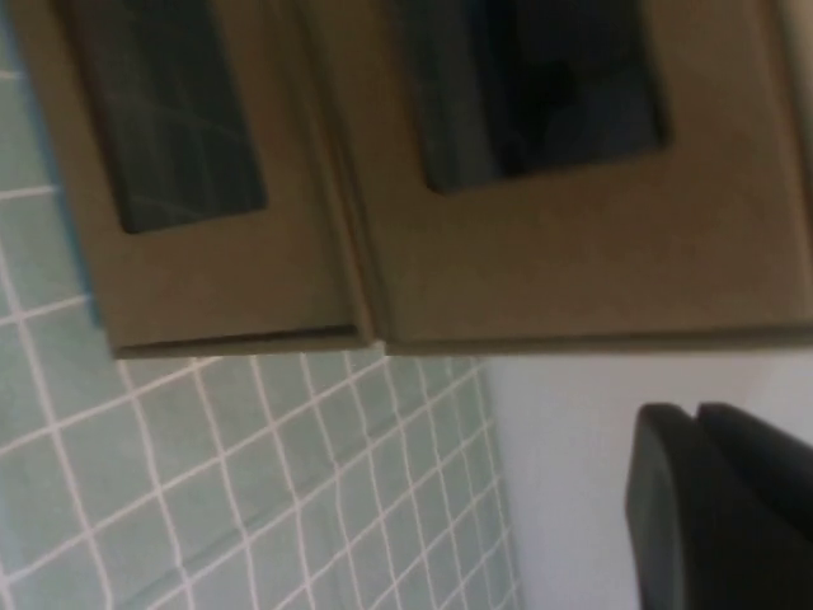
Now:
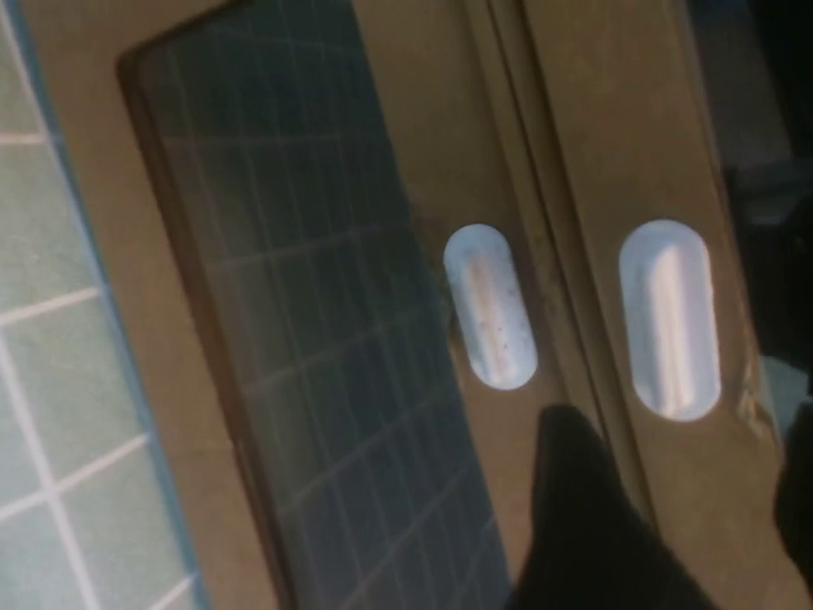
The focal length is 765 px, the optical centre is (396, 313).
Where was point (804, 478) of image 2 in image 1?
on the gripper
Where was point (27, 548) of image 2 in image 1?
out of view
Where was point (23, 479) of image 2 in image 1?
out of view
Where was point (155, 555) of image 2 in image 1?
[31, 169]
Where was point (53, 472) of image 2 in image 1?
out of view
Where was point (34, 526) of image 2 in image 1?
out of view
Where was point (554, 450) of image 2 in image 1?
on the gripper
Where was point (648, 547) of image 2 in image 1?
on the gripper
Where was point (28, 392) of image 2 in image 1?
out of view
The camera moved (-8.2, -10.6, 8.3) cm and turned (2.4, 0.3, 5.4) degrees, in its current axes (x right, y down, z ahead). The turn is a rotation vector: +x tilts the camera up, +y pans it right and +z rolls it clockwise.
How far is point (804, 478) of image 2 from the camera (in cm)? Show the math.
Match in image 1: it moves with the camera, so can't triangulate
Depth ≈ 11.0 cm
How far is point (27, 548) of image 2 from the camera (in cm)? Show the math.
Match in image 1: out of view, so can't triangulate
Depth ≈ 20.7 cm
